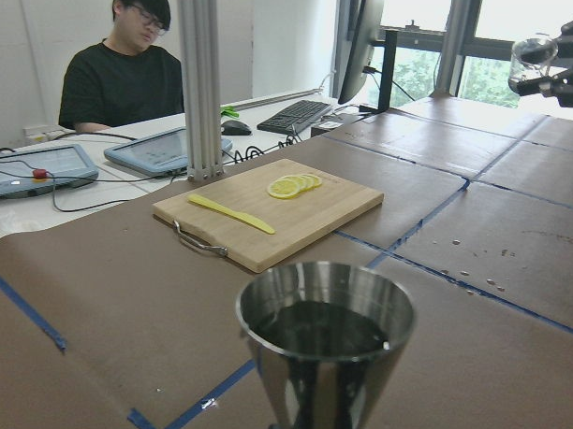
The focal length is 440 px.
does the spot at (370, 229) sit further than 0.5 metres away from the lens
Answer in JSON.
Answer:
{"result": true}
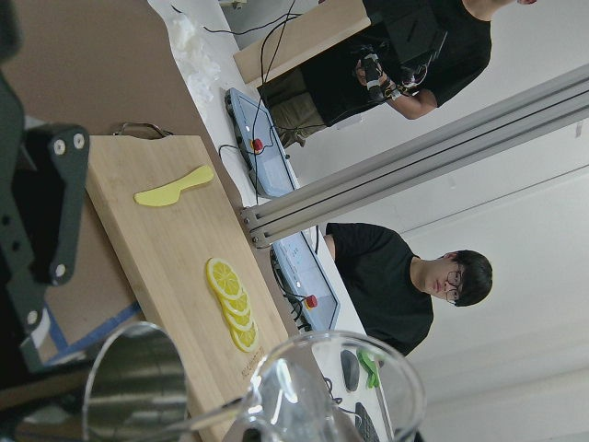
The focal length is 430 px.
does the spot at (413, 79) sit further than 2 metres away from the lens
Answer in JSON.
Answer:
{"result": false}
